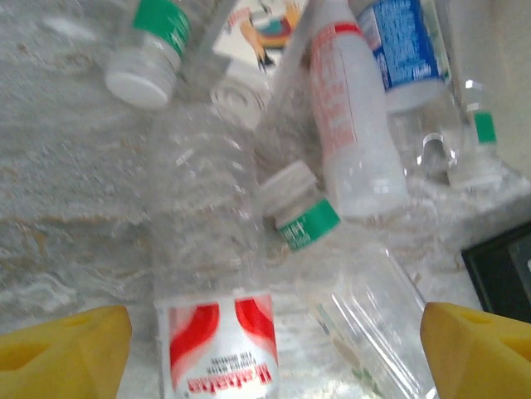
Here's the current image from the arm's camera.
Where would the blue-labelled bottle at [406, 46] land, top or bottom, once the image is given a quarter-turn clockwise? bottom
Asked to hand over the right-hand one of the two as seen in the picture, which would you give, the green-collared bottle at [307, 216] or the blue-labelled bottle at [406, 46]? the blue-labelled bottle
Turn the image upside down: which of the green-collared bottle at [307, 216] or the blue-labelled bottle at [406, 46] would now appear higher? the green-collared bottle
